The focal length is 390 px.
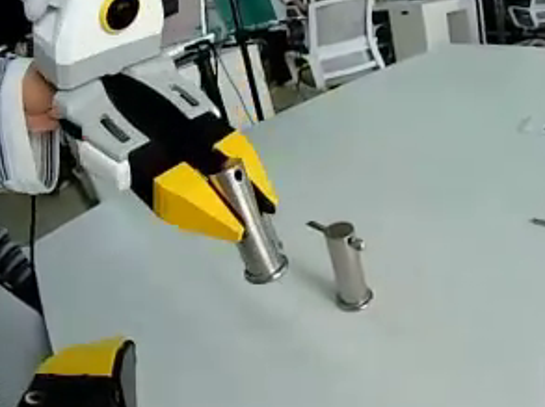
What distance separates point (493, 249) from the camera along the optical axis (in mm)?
274

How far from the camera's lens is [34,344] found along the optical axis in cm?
31.7

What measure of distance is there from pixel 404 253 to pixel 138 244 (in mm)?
292

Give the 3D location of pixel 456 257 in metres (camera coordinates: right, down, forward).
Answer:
(0.141, 0.044, 0.281)

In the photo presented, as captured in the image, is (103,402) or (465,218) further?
(465,218)

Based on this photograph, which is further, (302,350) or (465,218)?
(465,218)

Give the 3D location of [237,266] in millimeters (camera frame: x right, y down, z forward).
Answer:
(-32, 57, 354)

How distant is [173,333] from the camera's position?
295mm

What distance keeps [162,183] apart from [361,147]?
0.376 meters

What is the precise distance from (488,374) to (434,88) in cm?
60.6

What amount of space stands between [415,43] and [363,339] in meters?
3.473

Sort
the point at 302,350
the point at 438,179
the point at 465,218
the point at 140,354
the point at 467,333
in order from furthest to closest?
the point at 438,179, the point at 465,218, the point at 140,354, the point at 302,350, the point at 467,333

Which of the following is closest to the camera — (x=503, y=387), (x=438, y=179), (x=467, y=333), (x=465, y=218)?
(x=503, y=387)

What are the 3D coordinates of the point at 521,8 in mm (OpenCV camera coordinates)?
(2684, -2130, 3304)

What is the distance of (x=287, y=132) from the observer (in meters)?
0.635

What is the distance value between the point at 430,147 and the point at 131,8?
39.0 cm

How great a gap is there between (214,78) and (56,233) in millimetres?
540

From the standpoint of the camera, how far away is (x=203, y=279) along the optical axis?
1.143 feet

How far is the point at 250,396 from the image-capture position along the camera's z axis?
0.744ft

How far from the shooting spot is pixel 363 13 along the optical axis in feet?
7.250

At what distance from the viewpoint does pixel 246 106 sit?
218.1 cm

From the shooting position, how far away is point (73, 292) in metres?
0.380

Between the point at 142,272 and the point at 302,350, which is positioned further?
the point at 142,272
